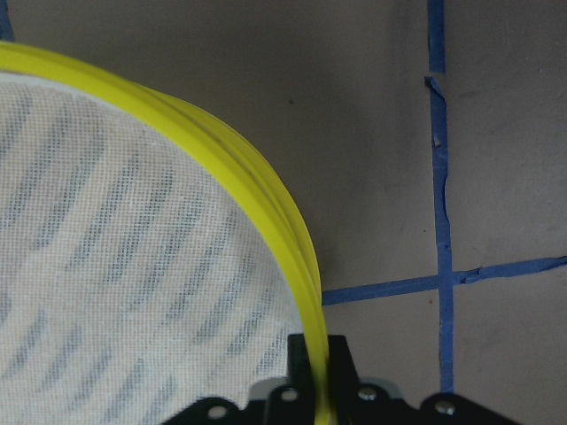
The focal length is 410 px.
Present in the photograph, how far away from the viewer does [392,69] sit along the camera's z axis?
0.245m

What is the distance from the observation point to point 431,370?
0.951ft

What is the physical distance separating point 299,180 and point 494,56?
140mm

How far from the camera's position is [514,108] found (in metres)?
0.258

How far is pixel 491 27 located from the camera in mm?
246

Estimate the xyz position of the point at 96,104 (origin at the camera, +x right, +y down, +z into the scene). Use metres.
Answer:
(-0.062, -0.035, 0.134)

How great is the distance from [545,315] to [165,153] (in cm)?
28.6

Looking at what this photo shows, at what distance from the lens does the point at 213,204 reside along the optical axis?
0.149m

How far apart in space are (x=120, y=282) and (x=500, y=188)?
0.770ft

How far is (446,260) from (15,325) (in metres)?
0.240

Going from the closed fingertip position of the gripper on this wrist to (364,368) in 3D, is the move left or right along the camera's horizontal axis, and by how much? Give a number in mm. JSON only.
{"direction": "right", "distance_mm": 43}

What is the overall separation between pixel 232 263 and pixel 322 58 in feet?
0.471

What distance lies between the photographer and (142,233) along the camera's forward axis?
0.493 ft

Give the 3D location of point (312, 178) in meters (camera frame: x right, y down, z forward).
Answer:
(0.017, -0.021, 0.253)

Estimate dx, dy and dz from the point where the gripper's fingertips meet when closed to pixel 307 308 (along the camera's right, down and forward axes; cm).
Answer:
(-0.5, -2.7, -3.1)

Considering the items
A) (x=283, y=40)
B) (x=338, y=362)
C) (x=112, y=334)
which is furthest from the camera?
(x=283, y=40)

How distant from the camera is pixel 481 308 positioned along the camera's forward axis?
0.284m

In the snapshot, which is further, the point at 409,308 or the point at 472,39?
the point at 409,308

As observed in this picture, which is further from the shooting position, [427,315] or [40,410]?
[427,315]

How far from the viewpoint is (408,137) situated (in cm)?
25.4

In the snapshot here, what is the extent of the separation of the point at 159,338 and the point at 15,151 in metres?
0.084

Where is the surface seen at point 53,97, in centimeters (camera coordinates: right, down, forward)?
(-7.5, -3.7, 13.3)

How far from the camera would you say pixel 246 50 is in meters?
0.235

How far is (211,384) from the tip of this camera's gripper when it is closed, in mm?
44

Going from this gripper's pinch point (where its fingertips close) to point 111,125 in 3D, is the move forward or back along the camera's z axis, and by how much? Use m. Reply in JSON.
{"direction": "back", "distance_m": 0.022}

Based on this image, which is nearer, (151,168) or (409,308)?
(151,168)

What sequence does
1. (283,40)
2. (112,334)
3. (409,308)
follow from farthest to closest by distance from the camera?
(409,308), (283,40), (112,334)
